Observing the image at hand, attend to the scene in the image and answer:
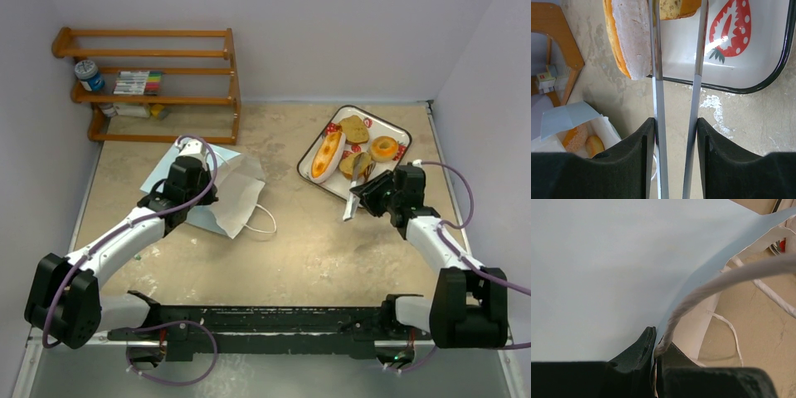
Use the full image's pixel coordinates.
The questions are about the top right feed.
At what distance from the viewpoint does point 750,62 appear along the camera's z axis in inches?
6.59

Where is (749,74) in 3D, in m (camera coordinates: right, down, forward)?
(0.083, -0.024, 0.168)

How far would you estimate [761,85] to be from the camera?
151 millimetres

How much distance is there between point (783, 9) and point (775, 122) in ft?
0.339

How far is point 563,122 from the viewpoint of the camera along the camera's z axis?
394mm

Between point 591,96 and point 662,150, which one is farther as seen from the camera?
point 591,96

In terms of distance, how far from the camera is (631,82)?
349mm

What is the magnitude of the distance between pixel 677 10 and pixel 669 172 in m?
0.284

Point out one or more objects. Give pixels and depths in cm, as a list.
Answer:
- tray (764,79): 15.1 cm

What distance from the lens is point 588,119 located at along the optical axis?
0.393 meters

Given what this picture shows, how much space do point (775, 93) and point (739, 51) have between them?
54 mm

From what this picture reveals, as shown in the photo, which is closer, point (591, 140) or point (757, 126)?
point (757, 126)

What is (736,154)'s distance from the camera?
71 mm

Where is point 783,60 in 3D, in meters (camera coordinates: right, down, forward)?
(0.096, -0.031, 0.135)

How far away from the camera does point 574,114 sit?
0.436 meters

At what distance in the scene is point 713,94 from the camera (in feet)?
0.711

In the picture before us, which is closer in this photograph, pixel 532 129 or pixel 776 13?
pixel 776 13

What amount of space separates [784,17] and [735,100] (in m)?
0.094
